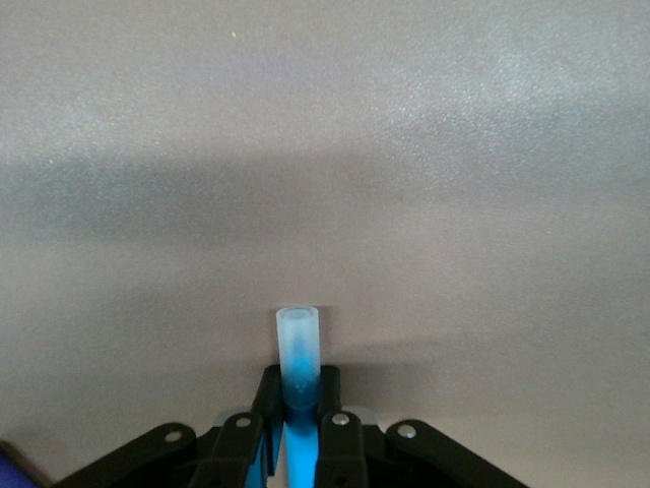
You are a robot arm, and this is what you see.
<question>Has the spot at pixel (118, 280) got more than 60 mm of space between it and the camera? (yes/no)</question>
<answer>yes</answer>
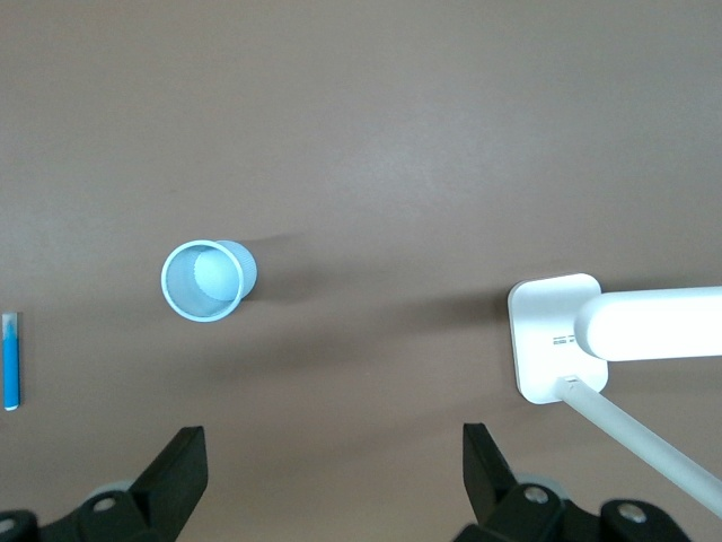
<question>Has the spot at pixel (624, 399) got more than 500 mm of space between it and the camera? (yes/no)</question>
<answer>yes</answer>
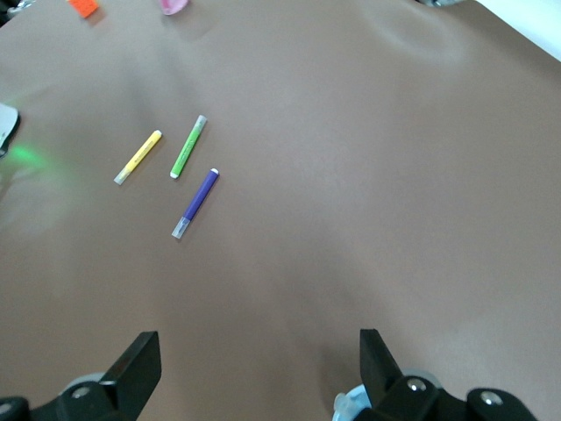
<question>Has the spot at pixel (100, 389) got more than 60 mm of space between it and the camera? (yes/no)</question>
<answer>yes</answer>
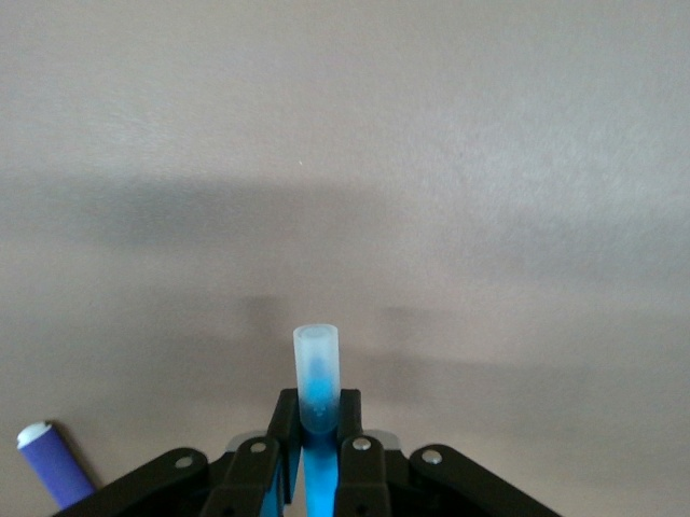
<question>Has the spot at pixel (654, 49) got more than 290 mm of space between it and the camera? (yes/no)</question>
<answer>no</answer>
